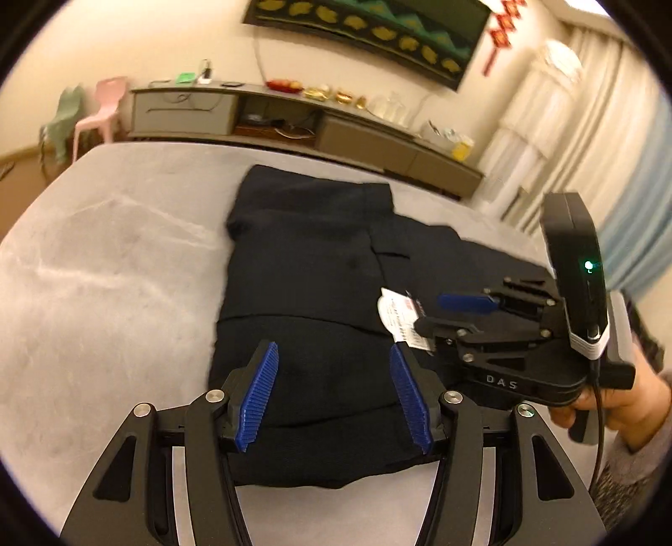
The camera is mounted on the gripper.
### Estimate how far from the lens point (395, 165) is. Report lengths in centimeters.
145.3cm

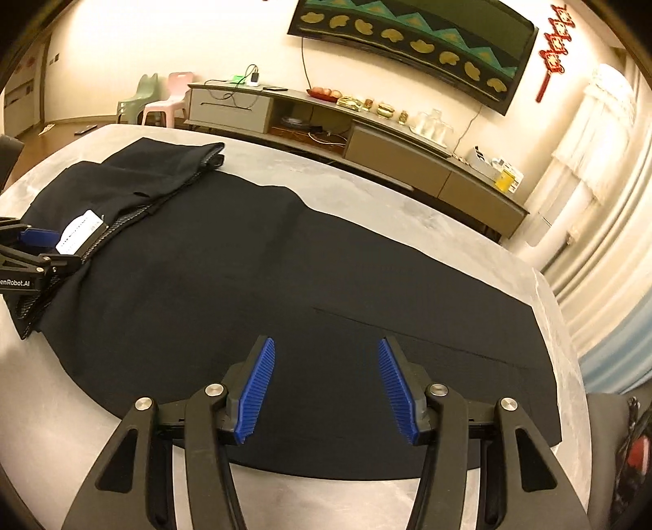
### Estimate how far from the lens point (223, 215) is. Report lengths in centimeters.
25.6cm

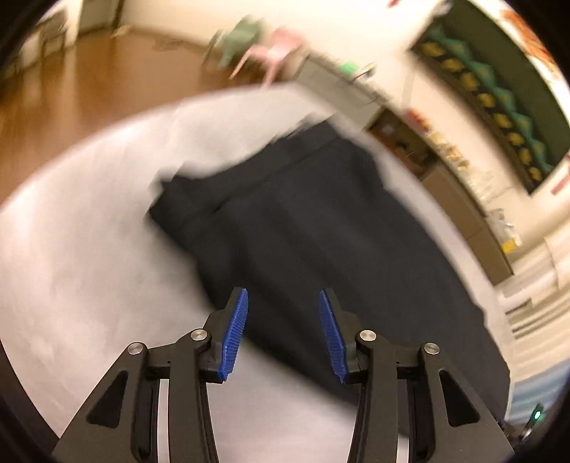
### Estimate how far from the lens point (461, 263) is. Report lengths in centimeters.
40.8cm

